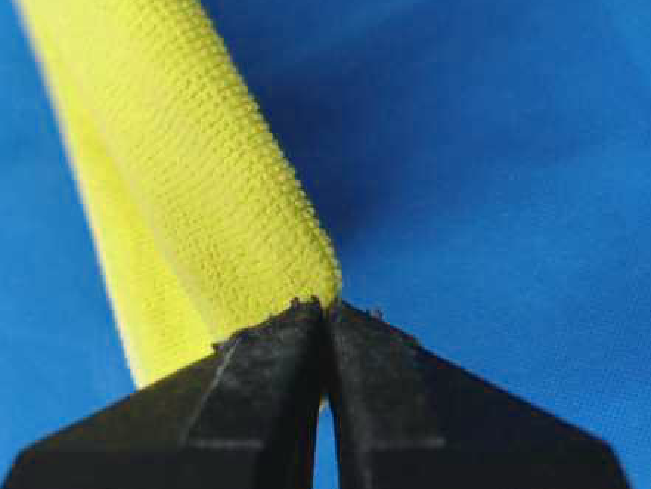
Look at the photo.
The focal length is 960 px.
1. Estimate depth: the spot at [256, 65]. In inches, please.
11.4 in
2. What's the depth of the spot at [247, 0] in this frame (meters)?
0.293 m
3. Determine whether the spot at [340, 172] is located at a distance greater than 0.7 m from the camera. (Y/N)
N
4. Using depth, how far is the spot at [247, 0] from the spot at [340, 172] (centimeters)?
6.0 cm
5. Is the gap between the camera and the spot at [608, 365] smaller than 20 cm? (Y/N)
N
